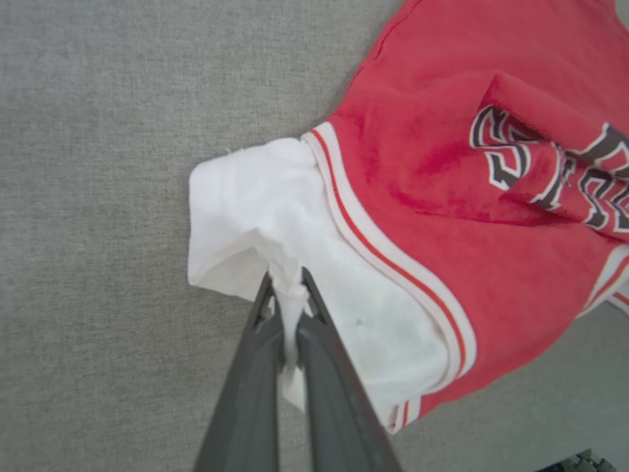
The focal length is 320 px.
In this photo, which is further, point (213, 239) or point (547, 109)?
point (547, 109)

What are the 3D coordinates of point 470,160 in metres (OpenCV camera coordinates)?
(0.074, -0.036, 0.158)

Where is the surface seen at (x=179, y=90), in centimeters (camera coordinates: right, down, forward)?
(-5.7, -6.2, 13.1)

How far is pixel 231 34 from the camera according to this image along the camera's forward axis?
140mm

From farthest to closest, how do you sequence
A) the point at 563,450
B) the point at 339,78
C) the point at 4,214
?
the point at 563,450
the point at 339,78
the point at 4,214

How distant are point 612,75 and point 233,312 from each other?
0.28 meters

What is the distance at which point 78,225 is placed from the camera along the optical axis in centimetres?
11.4

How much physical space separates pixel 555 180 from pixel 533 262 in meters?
0.05

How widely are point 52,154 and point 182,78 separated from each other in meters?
0.06

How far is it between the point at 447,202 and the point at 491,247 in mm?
27

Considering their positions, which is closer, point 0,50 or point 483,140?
point 0,50

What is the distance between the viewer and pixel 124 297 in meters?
0.12

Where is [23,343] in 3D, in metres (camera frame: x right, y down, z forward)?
(-0.105, 0.039, 0.106)

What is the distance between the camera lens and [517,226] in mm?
156

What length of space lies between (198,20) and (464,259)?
0.16m

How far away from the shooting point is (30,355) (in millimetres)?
107

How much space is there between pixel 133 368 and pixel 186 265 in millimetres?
43

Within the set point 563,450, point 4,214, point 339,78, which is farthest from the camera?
point 563,450

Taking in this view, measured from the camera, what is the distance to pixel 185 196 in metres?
0.13

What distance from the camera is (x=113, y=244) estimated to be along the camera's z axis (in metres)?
0.12

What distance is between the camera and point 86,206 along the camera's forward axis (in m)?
0.12

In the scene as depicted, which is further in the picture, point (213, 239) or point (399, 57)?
point (399, 57)

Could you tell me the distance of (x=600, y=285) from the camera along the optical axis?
16.8cm
